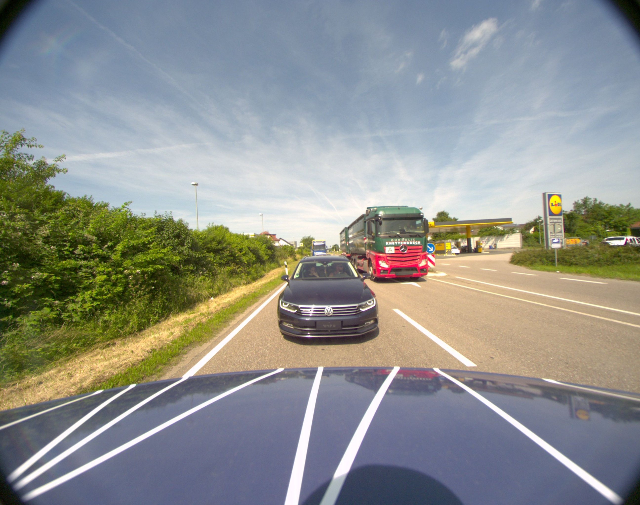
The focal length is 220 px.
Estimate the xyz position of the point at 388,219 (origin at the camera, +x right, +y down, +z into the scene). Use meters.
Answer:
(3.37, -1.79, 11.34)

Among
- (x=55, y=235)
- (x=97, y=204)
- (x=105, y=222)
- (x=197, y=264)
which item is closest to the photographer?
(x=55, y=235)

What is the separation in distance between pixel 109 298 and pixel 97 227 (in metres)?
2.54

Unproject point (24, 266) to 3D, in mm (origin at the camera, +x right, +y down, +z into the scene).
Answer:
(-7157, 286, 5416)

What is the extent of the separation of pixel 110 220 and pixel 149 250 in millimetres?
2380

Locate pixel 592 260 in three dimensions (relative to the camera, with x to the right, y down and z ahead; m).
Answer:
(15.90, 0.33, 13.17)

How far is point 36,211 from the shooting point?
262 inches

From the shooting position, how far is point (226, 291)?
11.6 m

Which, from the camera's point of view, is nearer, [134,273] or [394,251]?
[134,273]

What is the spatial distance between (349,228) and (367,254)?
7.21m

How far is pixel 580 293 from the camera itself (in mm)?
7585

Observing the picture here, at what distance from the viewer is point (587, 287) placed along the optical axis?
872 centimetres

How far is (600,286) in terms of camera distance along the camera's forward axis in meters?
8.91

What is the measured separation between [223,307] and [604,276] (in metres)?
16.8

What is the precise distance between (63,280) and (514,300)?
12295mm

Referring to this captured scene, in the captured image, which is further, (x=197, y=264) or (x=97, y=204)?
(x=197, y=264)

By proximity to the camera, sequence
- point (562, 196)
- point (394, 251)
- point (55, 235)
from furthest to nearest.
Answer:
point (562, 196) > point (394, 251) > point (55, 235)

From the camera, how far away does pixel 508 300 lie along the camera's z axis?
22.7 ft

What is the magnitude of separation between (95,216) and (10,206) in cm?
160

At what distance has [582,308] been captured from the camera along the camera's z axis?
583 cm

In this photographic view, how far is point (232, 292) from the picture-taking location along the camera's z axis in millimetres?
11823

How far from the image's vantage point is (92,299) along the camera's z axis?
216 inches
